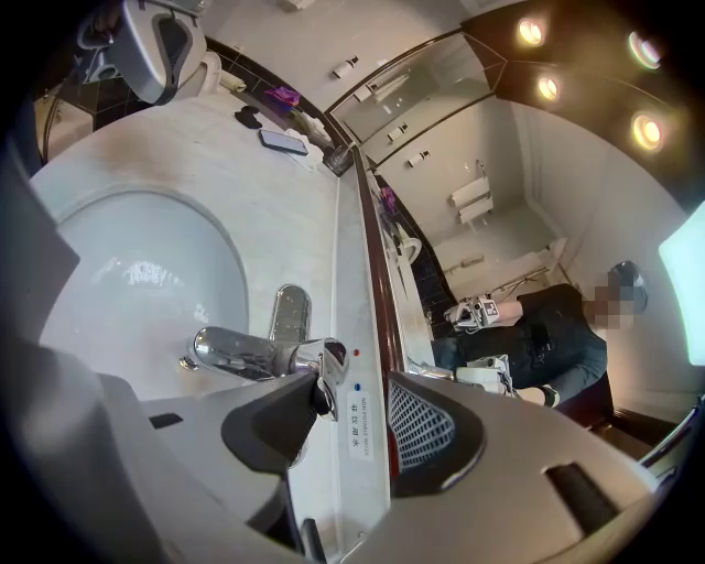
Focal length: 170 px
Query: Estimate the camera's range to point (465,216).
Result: The camera is 133.5 centimeters from point (465,216).
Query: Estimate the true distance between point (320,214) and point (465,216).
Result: Somewhere around 151.3 centimeters.
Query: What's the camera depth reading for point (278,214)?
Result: I'd say 32.0 centimeters.
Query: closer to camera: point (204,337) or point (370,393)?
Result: Point (204,337).
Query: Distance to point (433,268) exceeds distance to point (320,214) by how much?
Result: Close to 126.9 centimeters.
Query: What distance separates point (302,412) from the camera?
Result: Approximately 7.9 centimeters.
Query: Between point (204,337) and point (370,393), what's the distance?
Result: Roughly 20.8 centimeters in a straight line.
